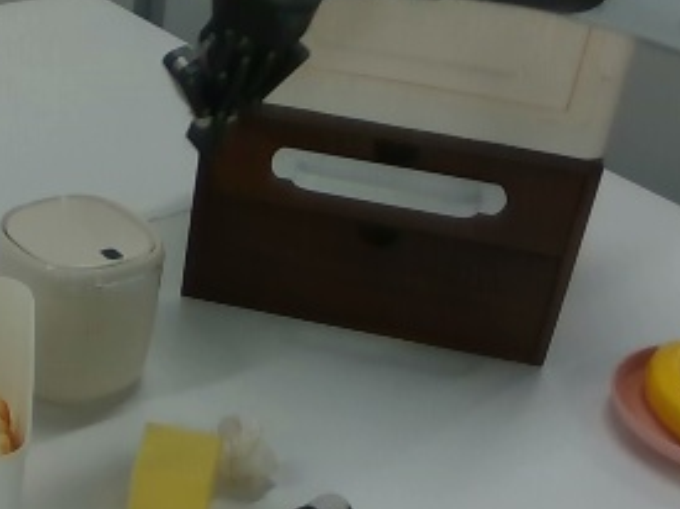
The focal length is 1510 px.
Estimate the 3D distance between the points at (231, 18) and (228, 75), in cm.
5.5
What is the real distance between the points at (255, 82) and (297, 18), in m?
0.08
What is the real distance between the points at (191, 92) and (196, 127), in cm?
6.1
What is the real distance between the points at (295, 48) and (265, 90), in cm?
3.8
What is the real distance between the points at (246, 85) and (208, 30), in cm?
6.4
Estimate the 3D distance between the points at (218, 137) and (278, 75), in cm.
6.6
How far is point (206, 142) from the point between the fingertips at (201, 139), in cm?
1.6
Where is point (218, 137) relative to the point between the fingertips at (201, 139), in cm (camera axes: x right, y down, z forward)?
1.3, 0.0, -1.1
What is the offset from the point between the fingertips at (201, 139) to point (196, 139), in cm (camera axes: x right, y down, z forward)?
-0.5, 0.3, -1.8
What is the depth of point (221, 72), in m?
1.09
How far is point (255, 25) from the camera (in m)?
1.04
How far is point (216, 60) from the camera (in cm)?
107.7
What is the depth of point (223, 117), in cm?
114.5
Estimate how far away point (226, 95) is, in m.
1.11
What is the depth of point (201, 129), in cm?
114.4
